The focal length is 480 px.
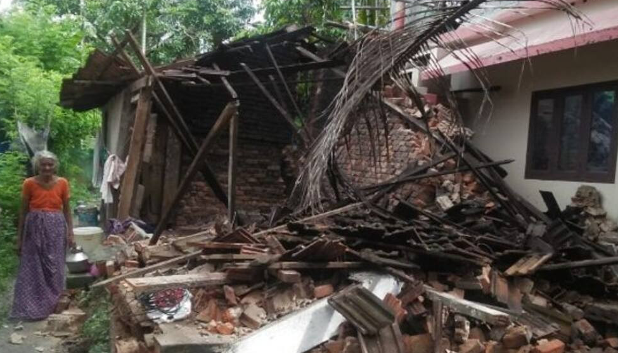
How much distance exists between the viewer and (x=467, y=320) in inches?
131

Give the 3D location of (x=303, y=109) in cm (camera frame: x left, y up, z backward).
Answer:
(11, 136, -956)

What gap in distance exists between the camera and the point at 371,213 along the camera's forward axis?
517 cm

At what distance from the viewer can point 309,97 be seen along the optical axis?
9.39m

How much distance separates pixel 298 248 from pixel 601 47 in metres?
4.30

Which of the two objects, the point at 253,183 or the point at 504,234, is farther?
the point at 253,183

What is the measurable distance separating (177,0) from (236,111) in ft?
52.1

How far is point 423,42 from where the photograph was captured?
381 centimetres

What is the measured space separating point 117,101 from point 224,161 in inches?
101

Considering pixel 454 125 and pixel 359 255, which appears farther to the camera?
pixel 454 125

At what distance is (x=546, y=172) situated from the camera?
6207 mm

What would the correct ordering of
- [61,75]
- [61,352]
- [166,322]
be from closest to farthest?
[166,322] < [61,352] < [61,75]

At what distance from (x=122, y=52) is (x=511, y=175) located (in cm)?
578

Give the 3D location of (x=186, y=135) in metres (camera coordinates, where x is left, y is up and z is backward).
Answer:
(1.80, 0.60, -6.98)

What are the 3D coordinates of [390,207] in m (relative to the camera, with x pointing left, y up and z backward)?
(-1.00, -0.38, -5.85)

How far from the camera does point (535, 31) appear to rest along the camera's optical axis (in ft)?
18.6

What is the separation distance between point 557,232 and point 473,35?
3.16m

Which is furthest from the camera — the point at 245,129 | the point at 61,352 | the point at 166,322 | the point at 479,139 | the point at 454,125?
the point at 245,129

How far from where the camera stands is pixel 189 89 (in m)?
8.40

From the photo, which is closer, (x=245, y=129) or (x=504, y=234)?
(x=504, y=234)

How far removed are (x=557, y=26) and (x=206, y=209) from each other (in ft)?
20.9

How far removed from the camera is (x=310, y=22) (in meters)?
12.7

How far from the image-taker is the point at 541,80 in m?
6.27
